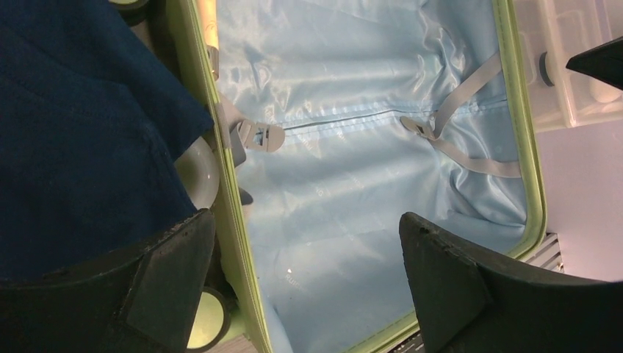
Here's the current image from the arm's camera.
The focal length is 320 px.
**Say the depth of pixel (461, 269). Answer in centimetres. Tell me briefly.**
Looking through the camera, pixel (461, 269) is about 8.7 cm away.

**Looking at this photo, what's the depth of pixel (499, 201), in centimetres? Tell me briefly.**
Pixel (499, 201) sits 45.9 cm from the camera.

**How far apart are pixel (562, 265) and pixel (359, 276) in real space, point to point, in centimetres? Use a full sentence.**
The actual distance between pixel (562, 265) and pixel (359, 276) is close to 59.3 cm.

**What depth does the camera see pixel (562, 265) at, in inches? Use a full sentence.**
In this image, the depth of pixel (562, 265) is roughly 27.7 in.

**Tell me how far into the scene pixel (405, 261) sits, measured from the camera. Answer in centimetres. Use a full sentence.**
In this image, the depth of pixel (405, 261) is roughly 13.8 cm.

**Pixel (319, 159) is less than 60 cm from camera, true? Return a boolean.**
True

